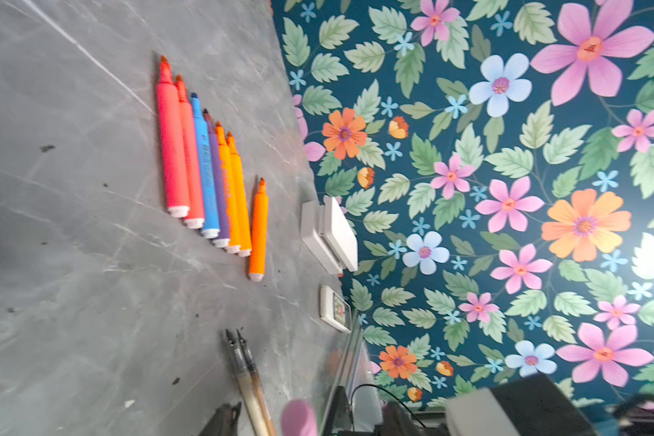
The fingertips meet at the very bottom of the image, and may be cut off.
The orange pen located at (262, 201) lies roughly 276 mm from the fingertips.
